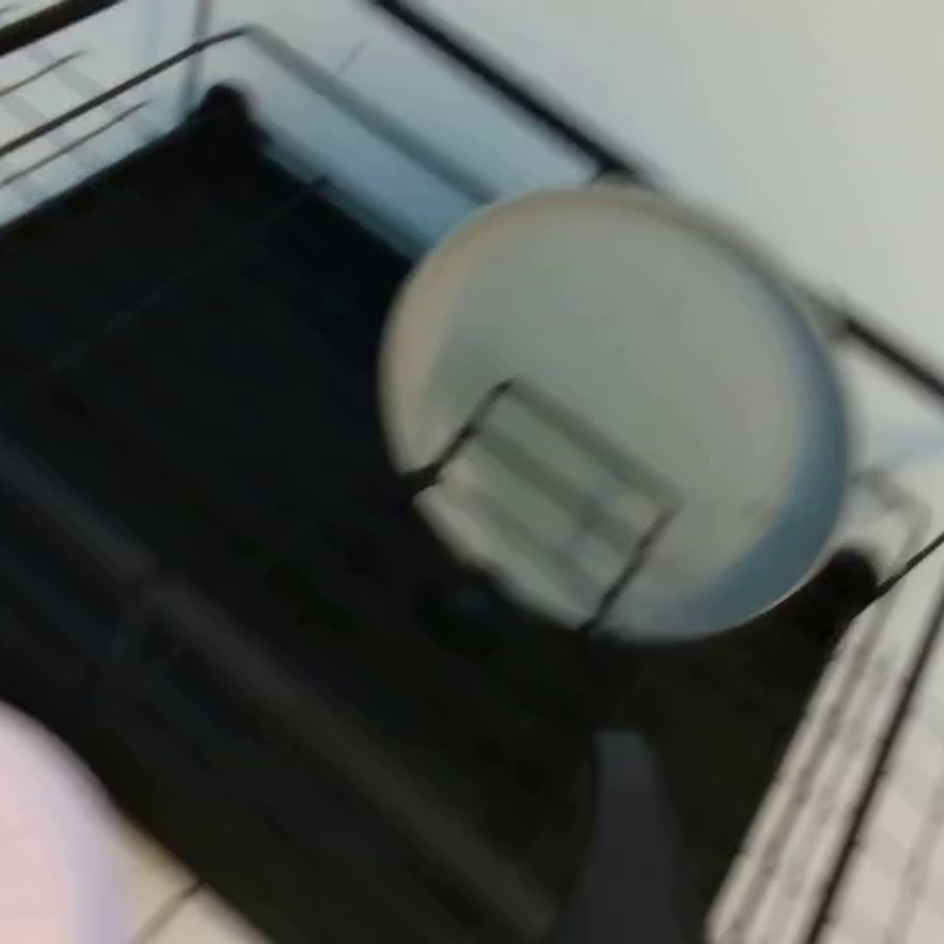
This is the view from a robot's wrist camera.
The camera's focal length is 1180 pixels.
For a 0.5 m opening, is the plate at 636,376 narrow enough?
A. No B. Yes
B
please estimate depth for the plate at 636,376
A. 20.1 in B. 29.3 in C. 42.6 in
A
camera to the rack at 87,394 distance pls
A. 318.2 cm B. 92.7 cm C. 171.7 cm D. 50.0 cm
D
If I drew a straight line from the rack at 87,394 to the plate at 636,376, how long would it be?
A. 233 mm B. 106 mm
A
